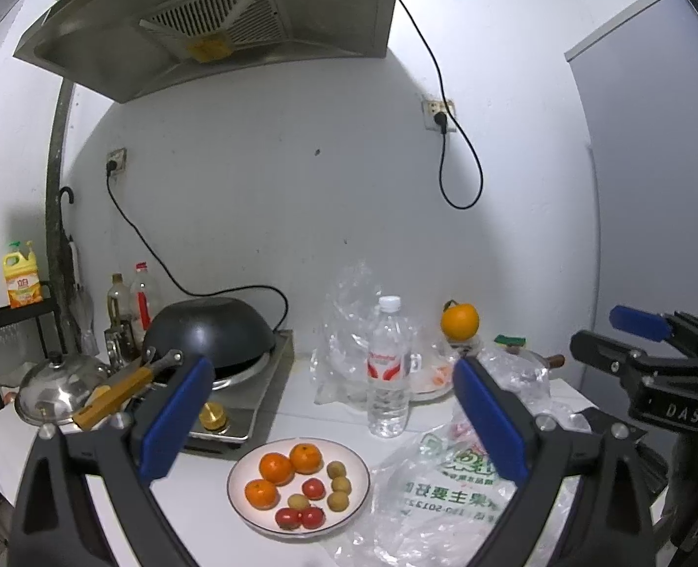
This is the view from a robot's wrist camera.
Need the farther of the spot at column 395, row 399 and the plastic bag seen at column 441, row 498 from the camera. the spot at column 395, row 399
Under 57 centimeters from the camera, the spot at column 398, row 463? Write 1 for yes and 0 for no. 1
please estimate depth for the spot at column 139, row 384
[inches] 15.0 inches
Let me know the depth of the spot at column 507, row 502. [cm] 26.1 centimeters
